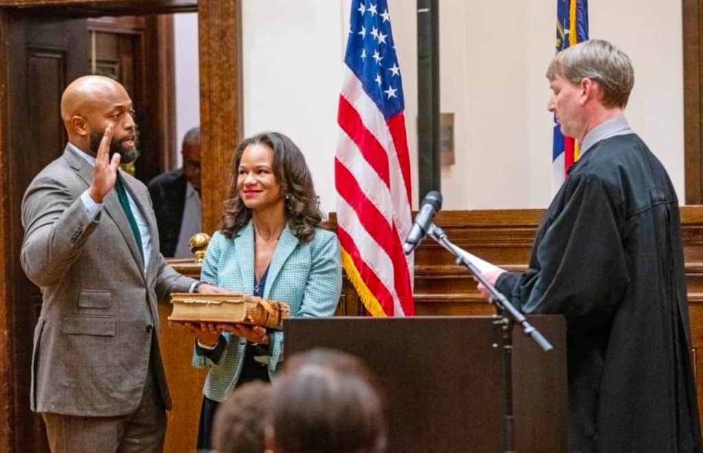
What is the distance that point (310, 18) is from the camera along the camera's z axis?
32.1ft

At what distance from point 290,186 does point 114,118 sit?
70 cm

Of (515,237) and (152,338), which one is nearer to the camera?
(152,338)

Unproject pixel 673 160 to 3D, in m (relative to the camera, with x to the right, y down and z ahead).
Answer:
(1.68, -0.35, 11.57)

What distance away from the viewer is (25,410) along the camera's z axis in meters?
10.4

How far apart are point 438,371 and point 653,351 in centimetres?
66

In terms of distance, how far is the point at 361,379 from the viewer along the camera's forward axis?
3.48m

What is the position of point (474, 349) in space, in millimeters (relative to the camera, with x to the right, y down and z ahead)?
(329, 327, 5907)

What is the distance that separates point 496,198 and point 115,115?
561 cm

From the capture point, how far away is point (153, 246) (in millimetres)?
7438

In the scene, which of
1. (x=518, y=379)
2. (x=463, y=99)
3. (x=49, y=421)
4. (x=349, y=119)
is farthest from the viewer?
(x=463, y=99)

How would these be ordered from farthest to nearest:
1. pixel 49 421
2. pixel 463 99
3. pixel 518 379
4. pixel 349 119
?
pixel 463 99, pixel 349 119, pixel 49 421, pixel 518 379

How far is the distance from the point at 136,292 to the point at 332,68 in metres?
2.87

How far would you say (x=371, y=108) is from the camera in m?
8.76

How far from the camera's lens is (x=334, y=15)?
32.0 ft

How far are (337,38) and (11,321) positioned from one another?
204 cm

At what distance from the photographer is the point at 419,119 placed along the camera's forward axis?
1043cm

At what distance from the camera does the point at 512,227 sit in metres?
9.02

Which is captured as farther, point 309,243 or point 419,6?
point 419,6

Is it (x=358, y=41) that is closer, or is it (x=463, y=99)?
(x=358, y=41)

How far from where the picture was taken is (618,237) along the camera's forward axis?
20.0ft

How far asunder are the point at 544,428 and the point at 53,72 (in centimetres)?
536

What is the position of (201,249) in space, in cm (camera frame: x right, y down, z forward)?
(-60, 9, 889)
